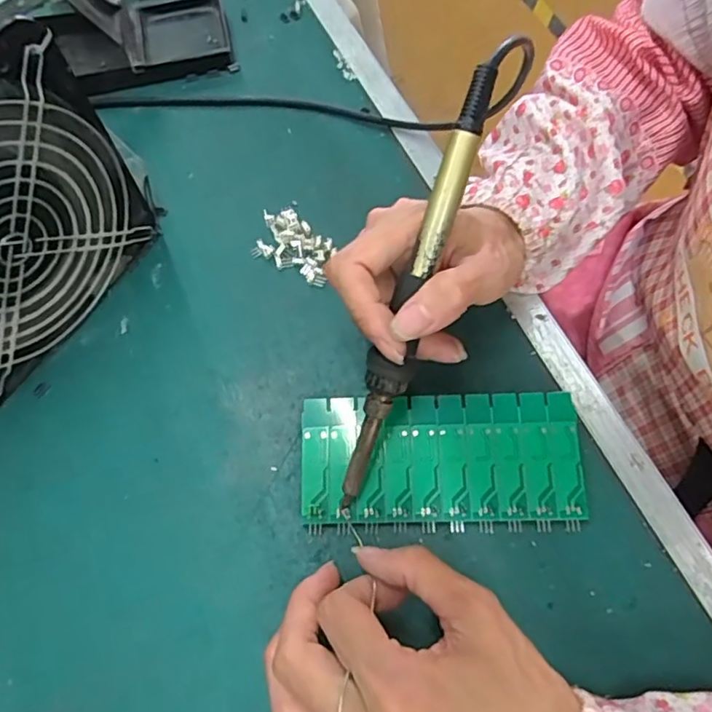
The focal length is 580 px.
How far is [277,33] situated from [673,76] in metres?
0.279

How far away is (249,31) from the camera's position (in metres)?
0.445

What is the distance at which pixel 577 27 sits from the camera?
13.99 inches

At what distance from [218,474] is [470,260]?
0.168 m

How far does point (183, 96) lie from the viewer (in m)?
0.419

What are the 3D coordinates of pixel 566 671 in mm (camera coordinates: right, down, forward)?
(93, 140, 258)

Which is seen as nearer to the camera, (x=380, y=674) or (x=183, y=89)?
(x=380, y=674)

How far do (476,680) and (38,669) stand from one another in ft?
0.669

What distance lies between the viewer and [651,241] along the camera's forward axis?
0.402 meters

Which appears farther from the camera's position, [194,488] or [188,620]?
[194,488]

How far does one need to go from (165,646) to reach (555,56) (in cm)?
38.9

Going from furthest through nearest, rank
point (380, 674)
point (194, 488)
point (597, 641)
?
1. point (194, 488)
2. point (597, 641)
3. point (380, 674)

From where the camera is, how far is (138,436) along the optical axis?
315 millimetres

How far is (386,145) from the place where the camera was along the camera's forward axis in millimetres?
391

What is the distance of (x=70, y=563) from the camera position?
28.8 cm

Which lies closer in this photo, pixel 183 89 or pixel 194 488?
pixel 194 488

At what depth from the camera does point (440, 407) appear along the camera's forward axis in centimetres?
30.1

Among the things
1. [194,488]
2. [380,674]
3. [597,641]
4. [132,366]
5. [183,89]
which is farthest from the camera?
[183,89]

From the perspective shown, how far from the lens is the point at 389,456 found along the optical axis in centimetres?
29.5

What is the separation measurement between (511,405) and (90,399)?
0.750 feet

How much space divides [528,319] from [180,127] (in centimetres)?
27.2

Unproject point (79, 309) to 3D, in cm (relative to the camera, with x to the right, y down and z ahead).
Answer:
(-16.1, -2.7, 34.0)

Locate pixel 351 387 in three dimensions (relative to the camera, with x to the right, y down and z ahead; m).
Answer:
(-0.003, 0.017, 0.320)
